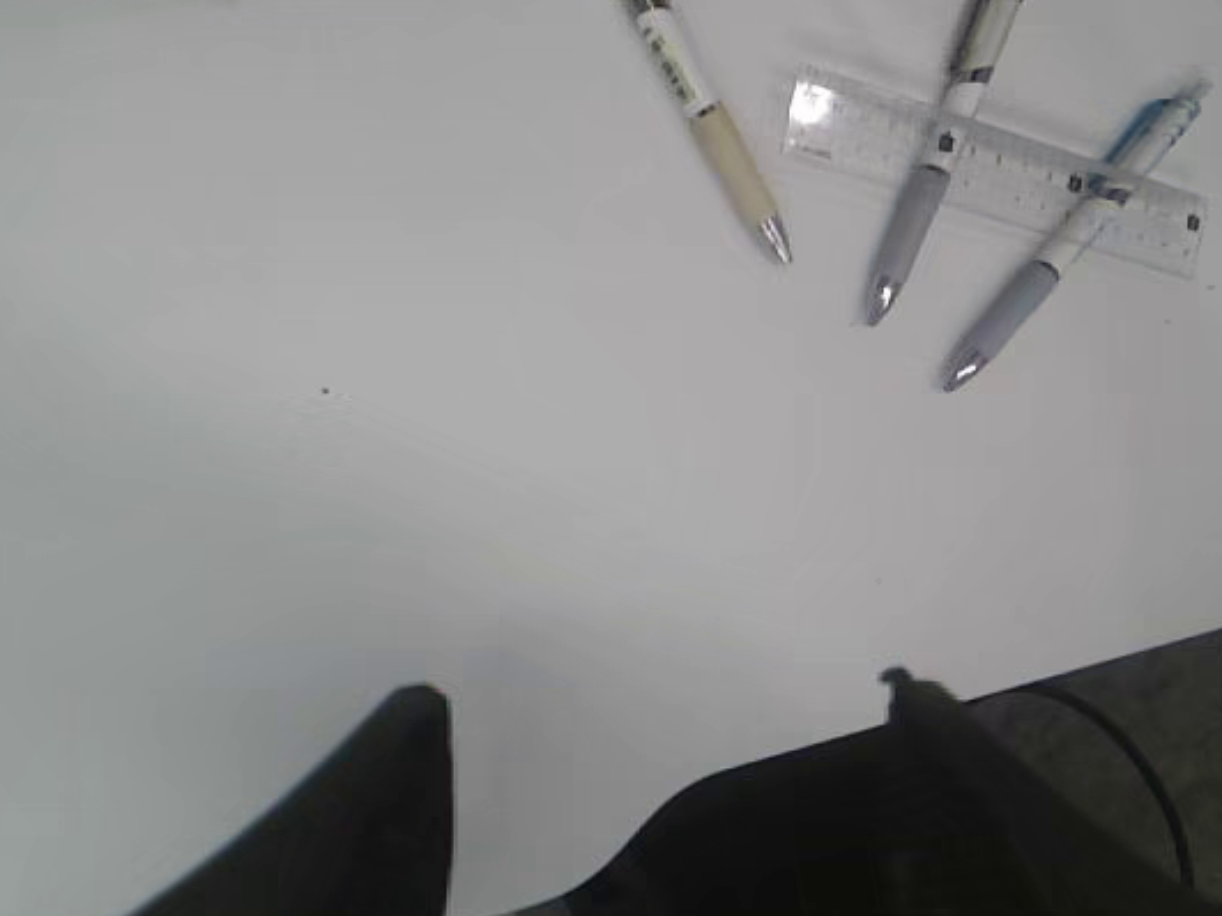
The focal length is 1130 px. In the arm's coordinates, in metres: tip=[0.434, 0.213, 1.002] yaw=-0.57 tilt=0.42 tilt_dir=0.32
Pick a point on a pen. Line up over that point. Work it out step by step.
Pen: at (684, 77)
Spot straight below the gripper: (451, 536)
Gap right in the image: about 0.071 m
Gap up in the image: about 0.142 m
Image right, in the arm's axes = (cos(yaw), sin(yaw)) = (cos(-0.57), sin(-0.57)) = (0.842, -0.540)
Image up, in the arm's axes = (-sin(yaw), cos(yaw)) = (0.540, 0.842)
Move = gap right * image right + gap up * image up = 0.071 * (0.842, -0.540) + 0.142 * (0.540, 0.842) = (0.136, 0.081) m
New position = tip + move = (0.434, 0.213) + (0.136, 0.081) = (0.570, 0.294) m
Length of the move = sqrt(0.136^2 + 0.081^2) = 0.158 m
Lined up before moving (within 0.02 m)? 0.158 >= 0.02, so no
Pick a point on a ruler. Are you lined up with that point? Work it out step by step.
Ruler: at (848, 125)
Spot straight below the gripper: (451, 536)
Gap right in the image: about 0.130 m
Gap up in the image: about 0.133 m
Image right, in the arm's axes = (cos(yaw), sin(yaw)) = (cos(-0.57), sin(-0.57)) = (0.842, -0.540)
Image up, in the arm's axes = (-sin(yaw), cos(yaw)) = (0.540, 0.842)
Move = gap right * image right + gap up * image up = 0.130 * (0.842, -0.540) + 0.133 * (0.540, 0.842) = (0.181, 0.042) m
New position = tip + move = (0.434, 0.213) + (0.181, 0.042) = (0.615, 0.255) m
Length of the move = sqrt(0.181^2 + 0.042^2) = 0.186 m
Lined up (within 0.02 m)? 0.186 >= 0.02, so no
